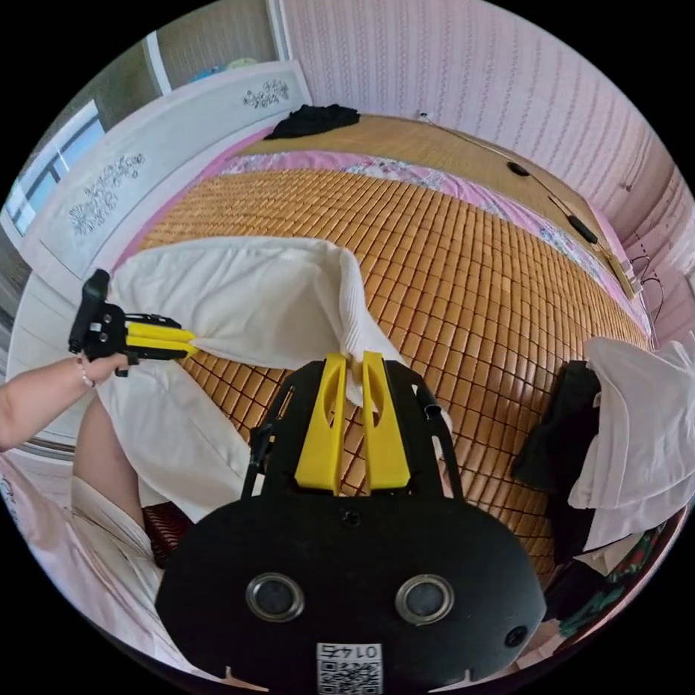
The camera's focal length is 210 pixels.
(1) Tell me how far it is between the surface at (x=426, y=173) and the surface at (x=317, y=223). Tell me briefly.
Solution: The surface at (x=426, y=173) and the surface at (x=317, y=223) sit about 41 centimetres from each other.
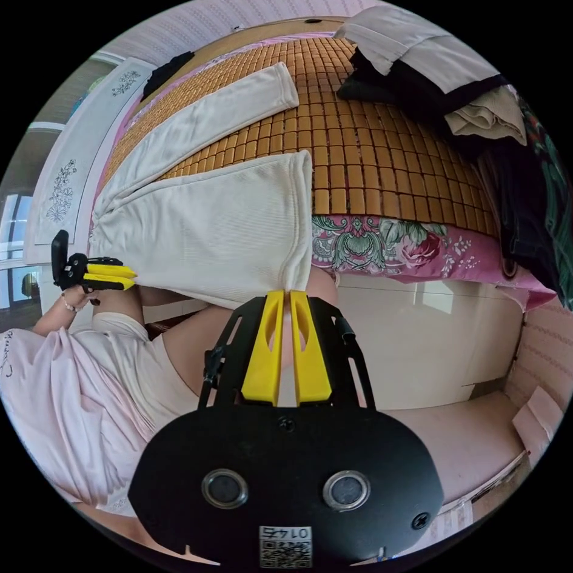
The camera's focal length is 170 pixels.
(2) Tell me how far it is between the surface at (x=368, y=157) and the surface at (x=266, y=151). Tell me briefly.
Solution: The surface at (x=368, y=157) and the surface at (x=266, y=151) sit about 16 centimetres from each other.
